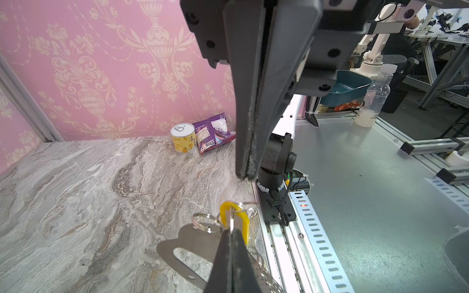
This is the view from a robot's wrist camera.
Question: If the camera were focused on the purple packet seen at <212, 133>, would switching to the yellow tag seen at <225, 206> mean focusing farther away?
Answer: no

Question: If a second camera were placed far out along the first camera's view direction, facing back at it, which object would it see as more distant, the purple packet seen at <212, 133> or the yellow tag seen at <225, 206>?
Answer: the yellow tag

